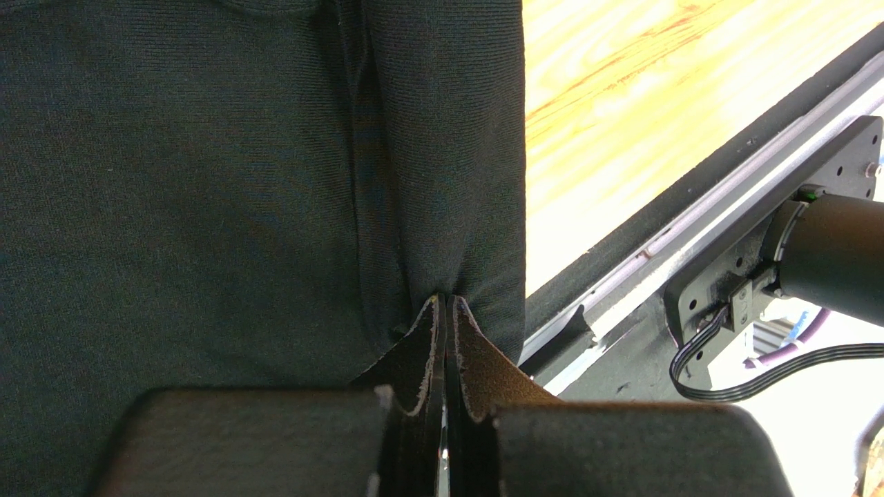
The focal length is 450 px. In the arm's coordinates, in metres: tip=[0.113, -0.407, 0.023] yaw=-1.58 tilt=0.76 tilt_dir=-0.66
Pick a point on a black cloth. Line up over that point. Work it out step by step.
Black cloth: at (262, 147)
Where the gripper would land: (422, 292)
Gap right in the picture ≈ -0.049 m
Gap up in the picture ≈ 0.053 m
Picture right, in the arm's axes = (cos(yaw), sin(yaw)) = (cos(-1.58), sin(-1.58)) = (-0.009, -1.000)
Picture up, in the arm's axes = (-sin(yaw), cos(yaw)) = (1.000, -0.009)
Move = gap right * picture right + gap up * picture up = -0.049 * (-0.009, -1.000) + 0.053 * (1.000, -0.009) = (0.053, 0.049) m
Target = tip + move = (0.113, -0.407) + (0.053, 0.049) = (0.166, -0.358) m
Distance to move = sqrt(0.053^2 + 0.049^2) = 0.072 m
Lined up to begin with (within 0.02 m)? 0.072 >= 0.02, so no
